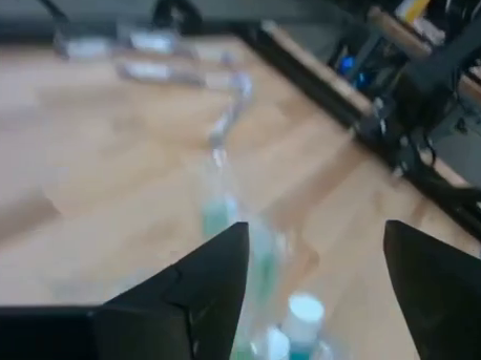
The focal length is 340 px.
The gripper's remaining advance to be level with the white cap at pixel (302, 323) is 0.069 meters.
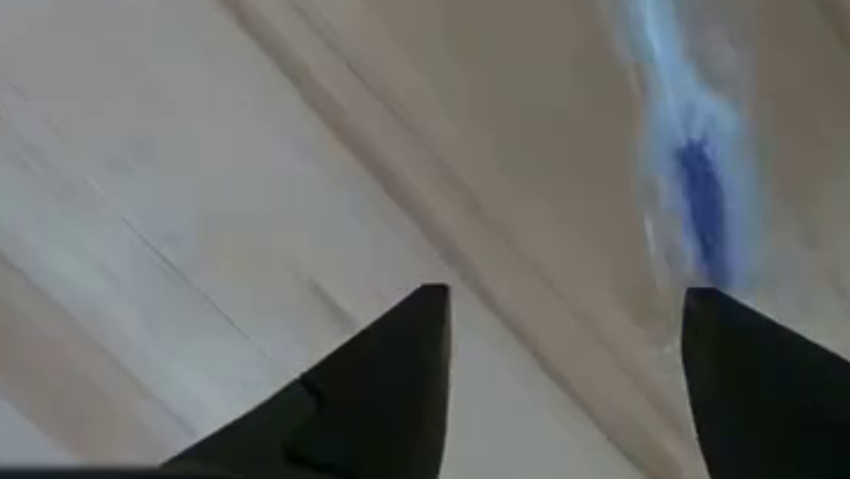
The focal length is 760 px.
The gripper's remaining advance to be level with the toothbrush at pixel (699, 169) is 0.010 meters.
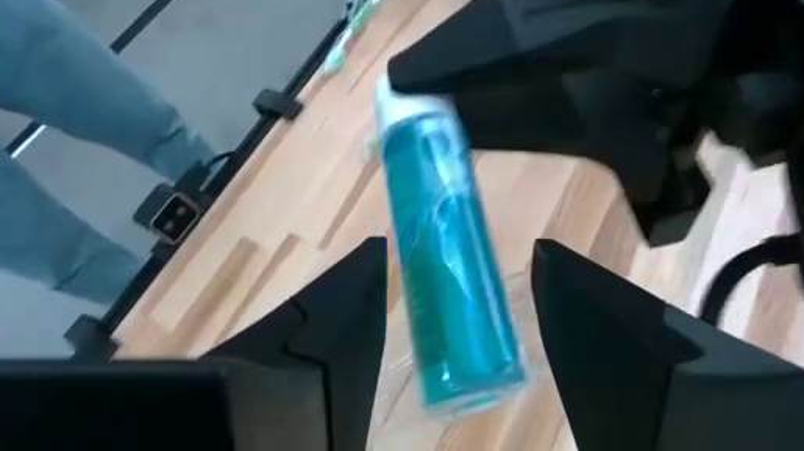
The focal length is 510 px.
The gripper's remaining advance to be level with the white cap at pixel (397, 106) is 0.037 meters.
